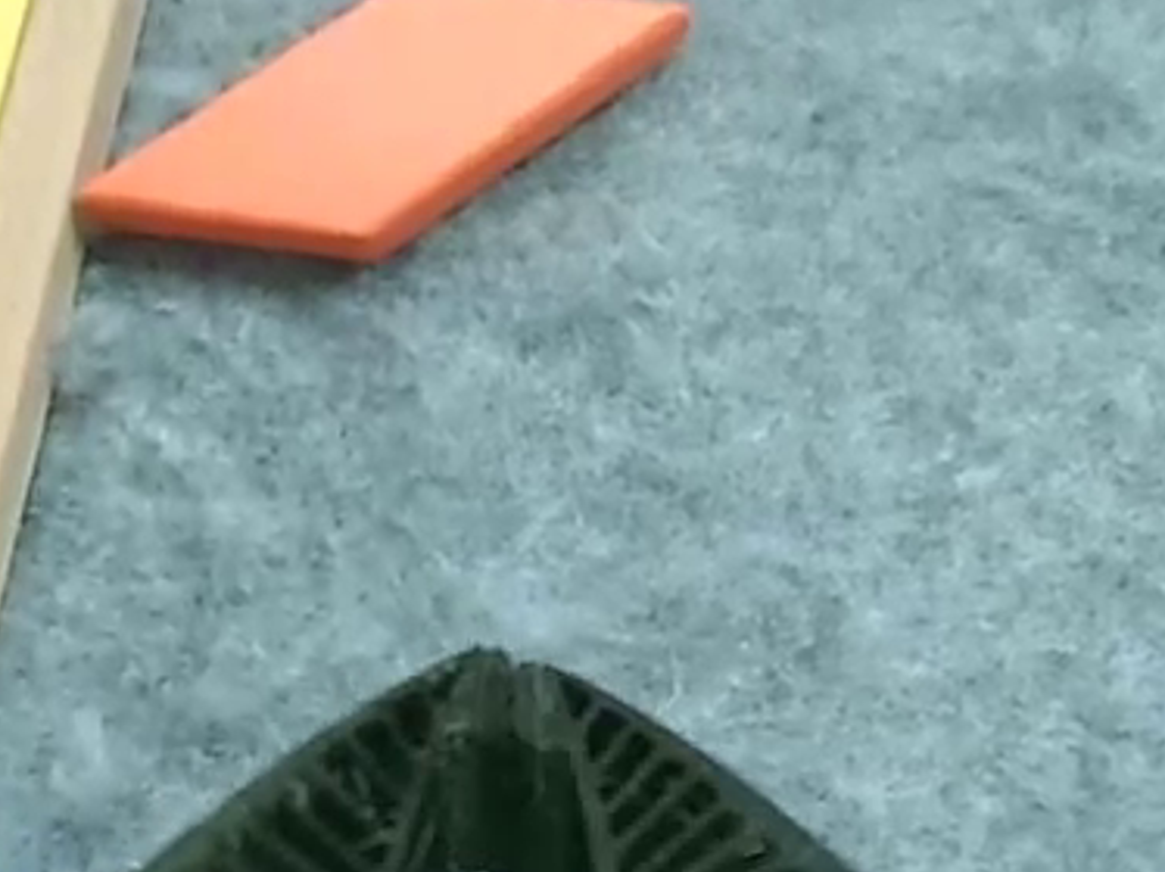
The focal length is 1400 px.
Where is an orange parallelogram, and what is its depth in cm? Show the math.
Location: (384, 107)
Opposite edges: (326, 25), (450, 212)
Size in the image = √((450 - 326)² + (212 - 25)²) = 224 px
Actual size ≈ 2.7 cm
Depth = focal length × actual size / size in the image = 1400 × 2.7 / 224 = 16.9 cm
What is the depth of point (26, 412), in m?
0.158
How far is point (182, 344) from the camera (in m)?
0.167
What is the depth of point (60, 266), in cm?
16.3
